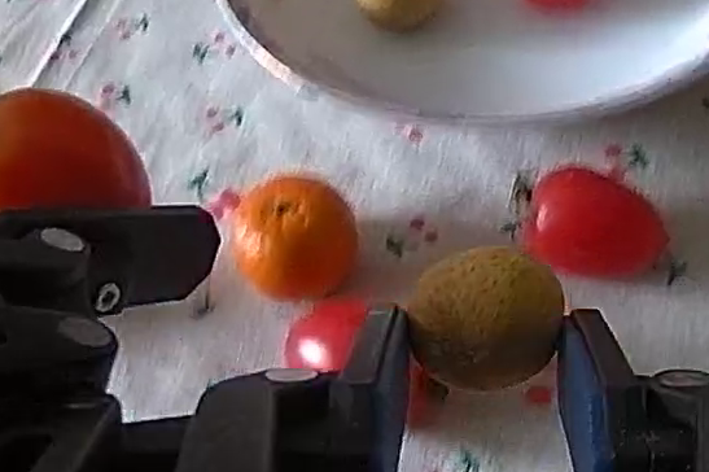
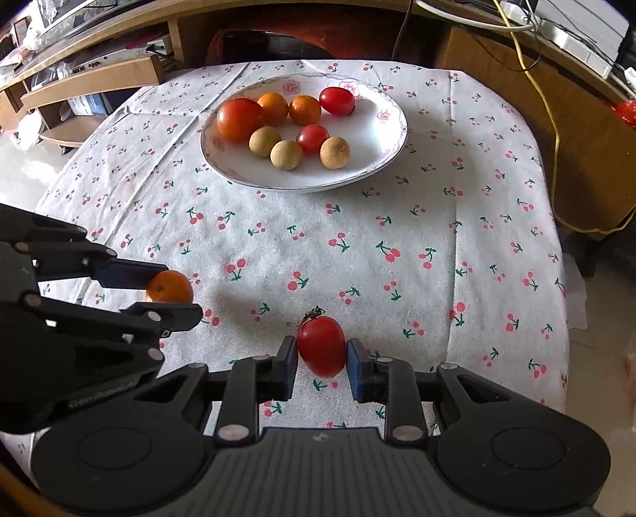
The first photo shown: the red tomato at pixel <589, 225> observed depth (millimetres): 228
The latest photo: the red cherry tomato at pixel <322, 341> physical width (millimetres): 25
